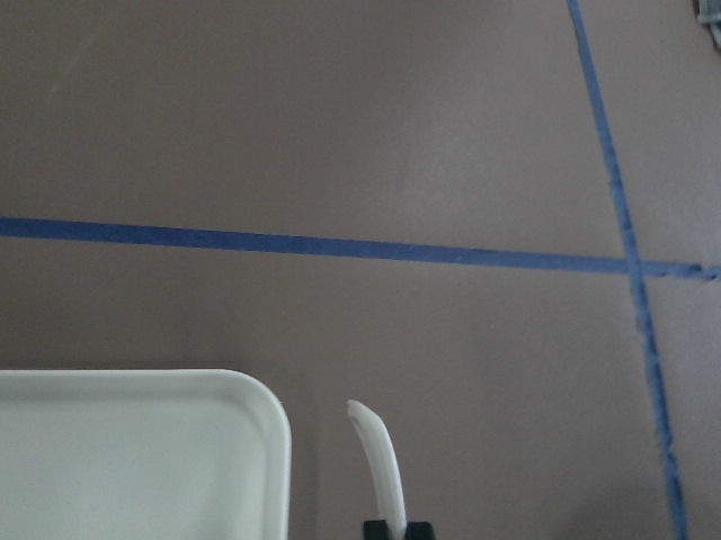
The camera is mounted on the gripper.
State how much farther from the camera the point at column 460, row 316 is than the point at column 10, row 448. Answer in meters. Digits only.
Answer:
0.071
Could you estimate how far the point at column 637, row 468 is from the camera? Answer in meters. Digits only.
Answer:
0.285
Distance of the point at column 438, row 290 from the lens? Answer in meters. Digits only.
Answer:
0.293
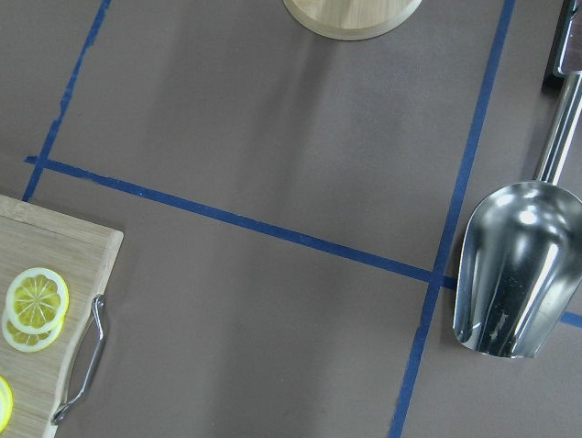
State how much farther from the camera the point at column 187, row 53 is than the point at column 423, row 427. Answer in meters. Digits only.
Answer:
0.074
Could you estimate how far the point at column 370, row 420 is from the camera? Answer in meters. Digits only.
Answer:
0.361
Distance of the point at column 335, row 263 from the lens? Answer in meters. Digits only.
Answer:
0.384
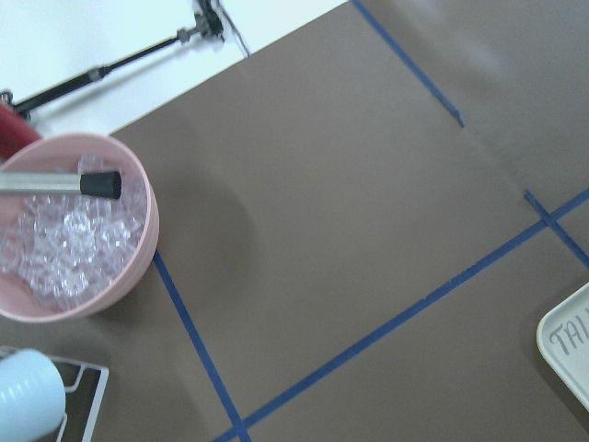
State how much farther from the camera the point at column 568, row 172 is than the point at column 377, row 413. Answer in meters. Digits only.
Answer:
0.074
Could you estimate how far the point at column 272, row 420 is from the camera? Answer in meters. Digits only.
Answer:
0.441
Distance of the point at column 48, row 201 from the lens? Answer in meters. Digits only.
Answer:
0.496
